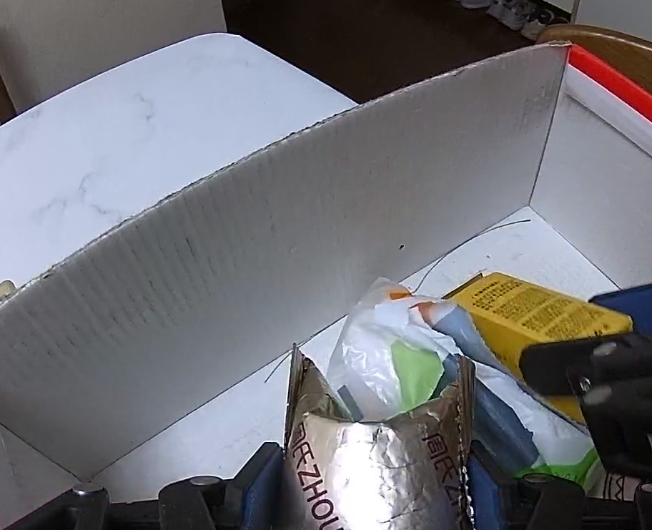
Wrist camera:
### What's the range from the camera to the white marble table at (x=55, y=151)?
approx. 36.9 cm

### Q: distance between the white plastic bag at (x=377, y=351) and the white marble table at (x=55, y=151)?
approx. 31.2 cm

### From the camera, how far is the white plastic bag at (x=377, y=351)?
approx. 19.1 cm

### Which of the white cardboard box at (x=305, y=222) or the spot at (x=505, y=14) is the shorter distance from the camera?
the white cardboard box at (x=305, y=222)

